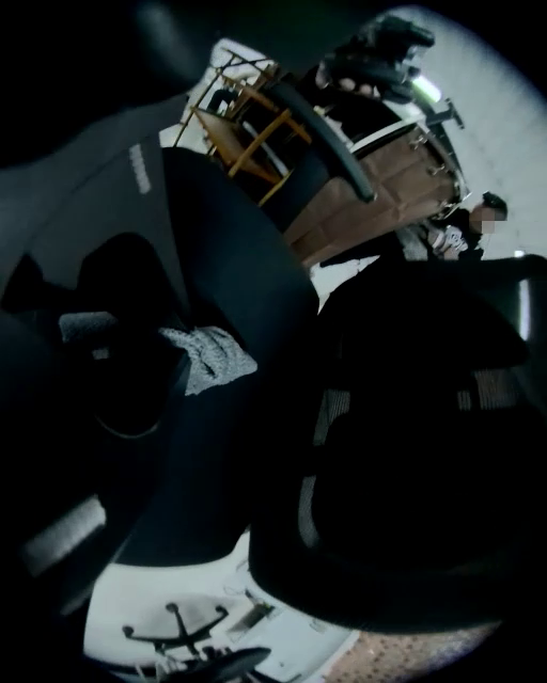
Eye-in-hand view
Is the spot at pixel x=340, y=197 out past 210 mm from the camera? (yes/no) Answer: Yes.
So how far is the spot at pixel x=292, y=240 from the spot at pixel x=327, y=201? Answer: 246 mm.
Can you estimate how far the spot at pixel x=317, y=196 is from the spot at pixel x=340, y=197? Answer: 94 mm.
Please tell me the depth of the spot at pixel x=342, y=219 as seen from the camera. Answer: 545 mm.
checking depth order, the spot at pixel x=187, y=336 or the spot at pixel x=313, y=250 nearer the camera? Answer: The spot at pixel x=187, y=336.
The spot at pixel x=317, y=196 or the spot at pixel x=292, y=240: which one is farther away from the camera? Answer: The spot at pixel x=292, y=240.
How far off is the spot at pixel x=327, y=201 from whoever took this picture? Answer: 521 mm.
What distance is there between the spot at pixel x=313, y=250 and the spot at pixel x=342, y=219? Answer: 186 mm.
